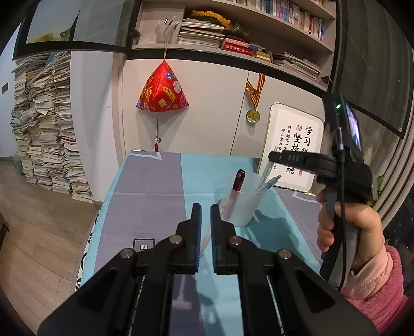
<question>Compute the depth of the teal pen seen at <269, 182> in camera coordinates. (Unit: inches) Round it. Return JSON.</question>
<answer>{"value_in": 10}</answer>
<question>Which one is deeper in the image, the cup seen at <242, 206> or the spot at pixel <146, 129>? Return JSON.</question>
<answer>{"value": "spot at pixel <146, 129>"}</answer>
<question>depth of the worktop seen at <145, 206>
(Unit: inches) Round it. Return JSON.</question>
<answer>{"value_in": 12}</answer>
<question>What's the camera's distance to the framed calligraphy seen at <287, 120>? (Unit: inches) Round it. Return JSON.</question>
<answer>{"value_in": 16}</answer>
<question>how about the spot at pixel <331, 102>, is it farther than 2 inches from the camera
Return JSON.</question>
<answer>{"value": true}</answer>
<question>Say the depth of the spot at pixel <166, 252>. (Unit: inches) Round it. Return JSON.</question>
<answer>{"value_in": 3}</answer>
<question>How far from the camera would you say the red-and-black marker seen at <239, 178> is? (Unit: inches) Round it. Return JSON.</question>
<answer>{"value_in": 9}</answer>
<question>Farther one, the spot at pixel <198, 82> or the spot at pixel <324, 117>? Return JSON.</question>
<answer>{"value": "spot at pixel <324, 117>"}</answer>
